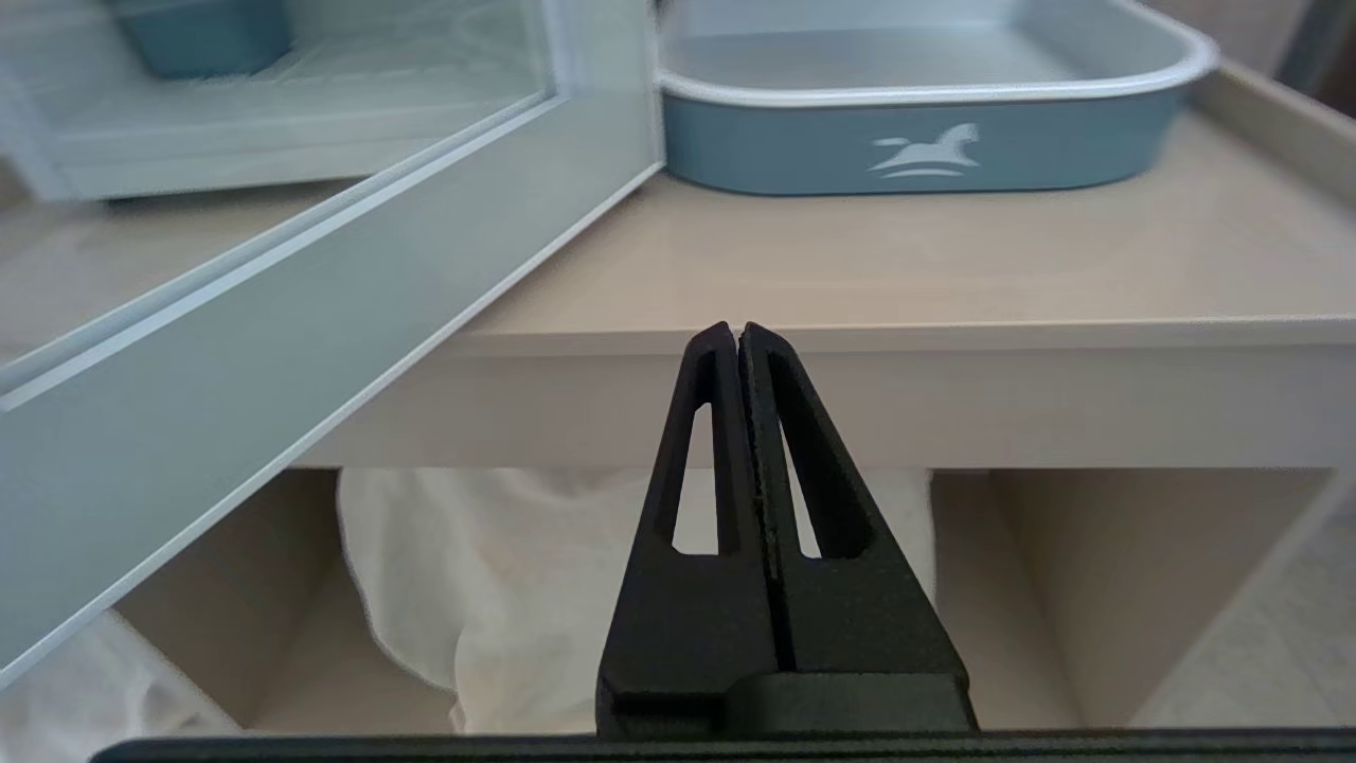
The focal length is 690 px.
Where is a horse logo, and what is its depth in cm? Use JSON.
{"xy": [923, 148], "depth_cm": 37.7}
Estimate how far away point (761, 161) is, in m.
0.39
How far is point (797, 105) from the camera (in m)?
0.37
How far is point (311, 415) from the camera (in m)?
0.22
